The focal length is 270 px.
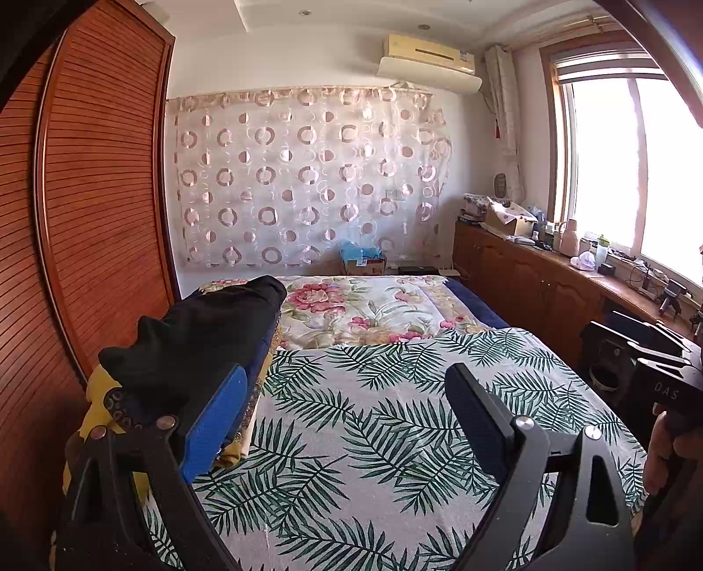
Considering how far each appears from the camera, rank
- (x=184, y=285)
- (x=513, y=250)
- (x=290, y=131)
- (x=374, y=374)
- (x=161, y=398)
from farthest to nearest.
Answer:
(x=184, y=285) > (x=290, y=131) > (x=513, y=250) > (x=374, y=374) > (x=161, y=398)

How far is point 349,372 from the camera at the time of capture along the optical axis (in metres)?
0.378

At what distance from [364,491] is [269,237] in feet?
6.470

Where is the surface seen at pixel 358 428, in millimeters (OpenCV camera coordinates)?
(15, 153, 285)

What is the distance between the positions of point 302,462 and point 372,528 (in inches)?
4.02

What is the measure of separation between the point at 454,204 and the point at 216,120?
2.004 meters

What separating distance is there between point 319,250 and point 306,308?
3.320 feet

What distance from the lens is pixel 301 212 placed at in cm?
194.5

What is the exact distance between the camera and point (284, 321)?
1.045m

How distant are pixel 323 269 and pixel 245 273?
62.7cm

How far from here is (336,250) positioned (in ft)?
6.831

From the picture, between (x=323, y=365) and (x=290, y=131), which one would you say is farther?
(x=290, y=131)

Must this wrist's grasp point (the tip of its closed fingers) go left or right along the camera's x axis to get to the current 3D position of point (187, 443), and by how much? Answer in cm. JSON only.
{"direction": "left", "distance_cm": 4.5}

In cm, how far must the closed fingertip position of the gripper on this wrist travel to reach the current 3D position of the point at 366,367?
26.8

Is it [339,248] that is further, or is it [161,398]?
[339,248]

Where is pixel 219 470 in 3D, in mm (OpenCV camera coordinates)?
(-131, 181, 216)

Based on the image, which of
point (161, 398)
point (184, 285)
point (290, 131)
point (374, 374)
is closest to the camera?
point (161, 398)

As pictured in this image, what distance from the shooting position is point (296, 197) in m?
1.895

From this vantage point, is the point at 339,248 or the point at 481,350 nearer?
the point at 481,350

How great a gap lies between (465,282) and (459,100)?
1.553 metres

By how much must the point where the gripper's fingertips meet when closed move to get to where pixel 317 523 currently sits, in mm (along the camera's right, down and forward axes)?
(-24, 167, 46)

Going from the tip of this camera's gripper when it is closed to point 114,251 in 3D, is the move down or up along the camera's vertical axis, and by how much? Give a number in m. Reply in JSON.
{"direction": "up", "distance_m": 0.191}

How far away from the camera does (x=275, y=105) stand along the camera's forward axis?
1581mm

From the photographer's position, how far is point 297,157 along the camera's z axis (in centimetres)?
177.0

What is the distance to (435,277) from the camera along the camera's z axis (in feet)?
5.064

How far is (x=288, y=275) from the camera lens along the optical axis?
2.107 metres

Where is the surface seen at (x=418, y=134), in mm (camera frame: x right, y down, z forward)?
(570, -1246, 1781)
